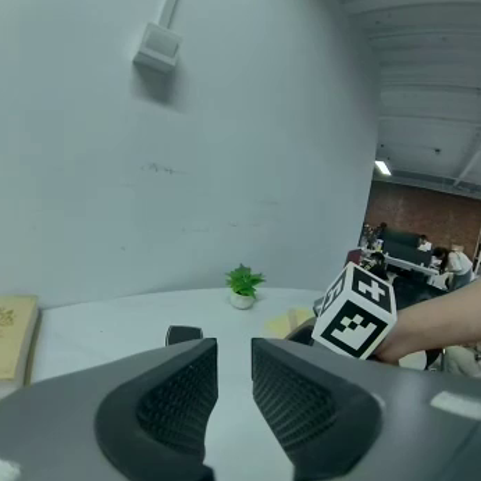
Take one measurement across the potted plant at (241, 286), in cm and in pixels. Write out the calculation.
True size ≈ 9.9 cm
Edge pixels: (232, 304), (250, 269)
Size in pixels = √((250 - 232)² + (304 - 269)²) = 39 px
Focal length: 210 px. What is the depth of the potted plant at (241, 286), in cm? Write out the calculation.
Depth = focal length · true size / size in pixels = 210 · 9.9 / 39 = 53.3 cm
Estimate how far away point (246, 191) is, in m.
0.672
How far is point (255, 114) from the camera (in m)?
0.609
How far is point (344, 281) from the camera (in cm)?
20.8
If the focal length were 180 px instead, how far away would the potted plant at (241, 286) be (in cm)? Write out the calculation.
Depth = focal length · true size / size in pixels = 180 · 9.9 / 39 = 45.7 cm
